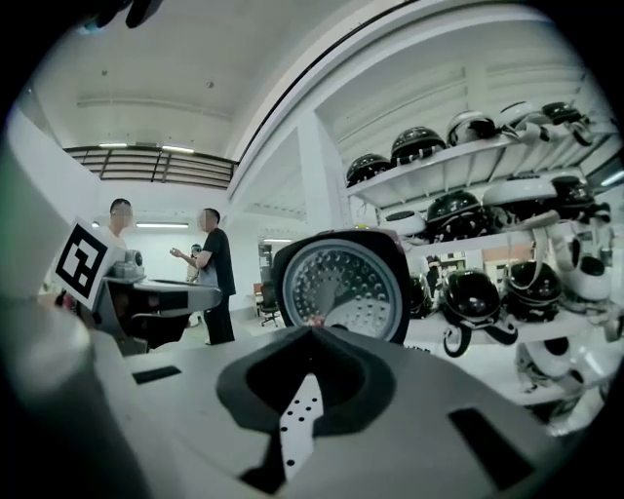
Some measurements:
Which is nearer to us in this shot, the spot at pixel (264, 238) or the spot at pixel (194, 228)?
the spot at pixel (194, 228)
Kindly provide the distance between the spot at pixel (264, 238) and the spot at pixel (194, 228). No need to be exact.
227 cm
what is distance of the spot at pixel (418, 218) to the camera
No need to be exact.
67 cm
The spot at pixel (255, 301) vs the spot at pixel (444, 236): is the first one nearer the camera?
no
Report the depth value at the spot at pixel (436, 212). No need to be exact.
58 cm
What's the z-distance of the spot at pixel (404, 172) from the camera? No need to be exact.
62 cm
